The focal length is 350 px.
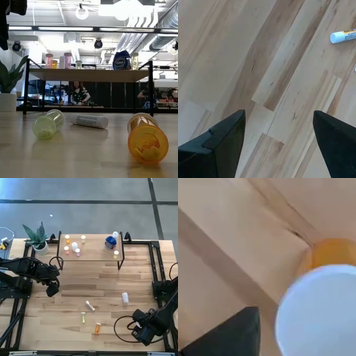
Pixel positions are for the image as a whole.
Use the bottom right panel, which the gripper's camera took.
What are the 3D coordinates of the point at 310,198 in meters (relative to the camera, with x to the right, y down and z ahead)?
(0.022, -0.035, 0.175)

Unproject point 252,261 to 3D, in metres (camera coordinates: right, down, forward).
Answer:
(-0.007, -0.003, 0.190)

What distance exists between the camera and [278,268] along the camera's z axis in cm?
18.9

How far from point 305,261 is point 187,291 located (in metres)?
0.07

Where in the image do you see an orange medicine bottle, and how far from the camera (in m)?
(339, 324), 0.119 m

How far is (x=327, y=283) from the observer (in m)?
0.12

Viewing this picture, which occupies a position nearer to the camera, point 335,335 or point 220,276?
point 335,335

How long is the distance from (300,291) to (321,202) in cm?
7.1

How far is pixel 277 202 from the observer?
17.8cm

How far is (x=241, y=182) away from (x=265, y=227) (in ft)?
0.08

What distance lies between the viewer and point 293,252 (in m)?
0.18

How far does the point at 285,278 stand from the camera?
190 millimetres

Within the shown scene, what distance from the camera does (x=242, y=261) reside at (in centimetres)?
19.1

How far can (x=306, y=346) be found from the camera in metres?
0.12

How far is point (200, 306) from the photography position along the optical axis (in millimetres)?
203

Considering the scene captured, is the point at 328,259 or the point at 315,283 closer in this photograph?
the point at 315,283

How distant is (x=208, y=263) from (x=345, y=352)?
9.9 centimetres
